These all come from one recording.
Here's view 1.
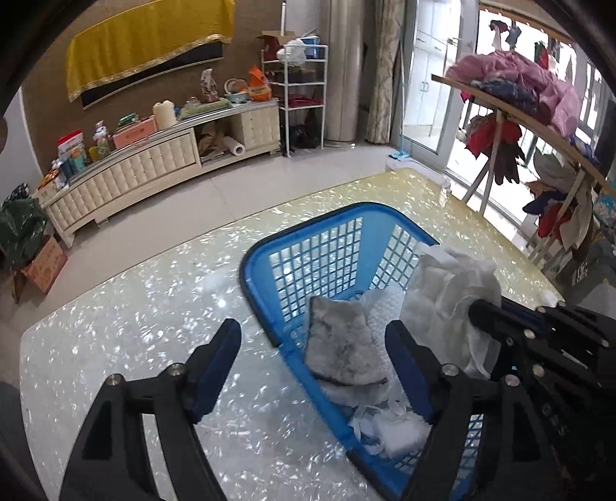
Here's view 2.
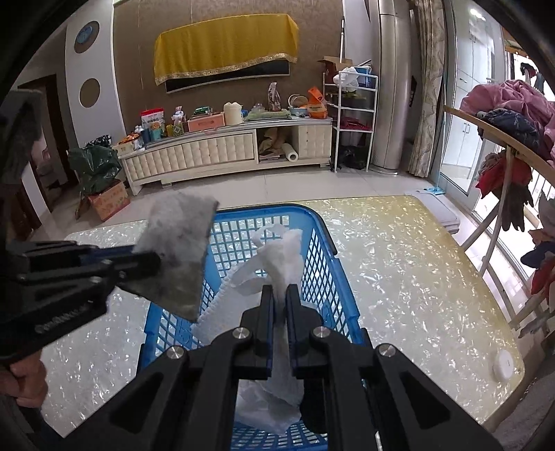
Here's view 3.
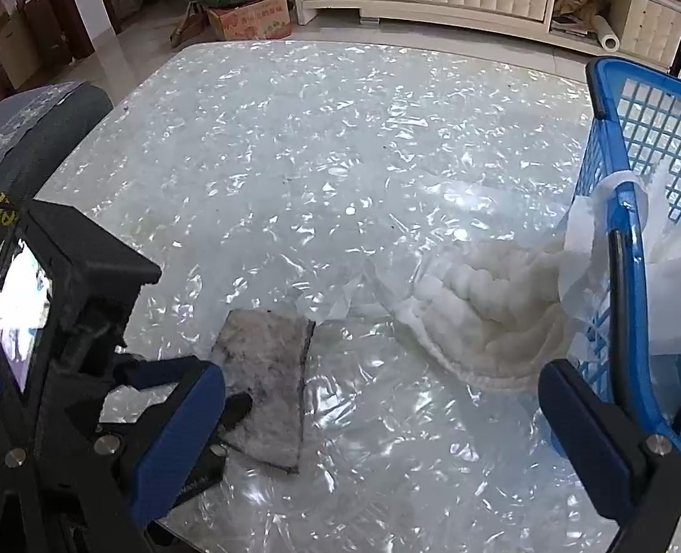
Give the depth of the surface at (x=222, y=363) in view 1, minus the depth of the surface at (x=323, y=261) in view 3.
-7.6in.
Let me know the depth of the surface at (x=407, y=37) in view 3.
50.5in.
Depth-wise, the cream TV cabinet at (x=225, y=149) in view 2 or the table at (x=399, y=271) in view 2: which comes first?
The table.
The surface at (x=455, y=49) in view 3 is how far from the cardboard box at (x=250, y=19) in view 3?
33.3in.
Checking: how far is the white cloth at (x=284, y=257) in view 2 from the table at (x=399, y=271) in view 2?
11.6in.
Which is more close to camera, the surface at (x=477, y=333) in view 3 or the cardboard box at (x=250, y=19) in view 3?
The surface at (x=477, y=333) in view 3.
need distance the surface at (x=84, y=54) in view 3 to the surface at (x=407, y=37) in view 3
95.0in.
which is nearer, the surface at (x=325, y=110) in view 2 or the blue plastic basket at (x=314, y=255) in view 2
The blue plastic basket at (x=314, y=255) in view 2.
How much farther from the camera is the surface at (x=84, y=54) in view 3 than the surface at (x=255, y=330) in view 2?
75.8in.
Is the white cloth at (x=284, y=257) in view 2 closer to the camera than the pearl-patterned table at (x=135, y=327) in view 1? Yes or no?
Yes.
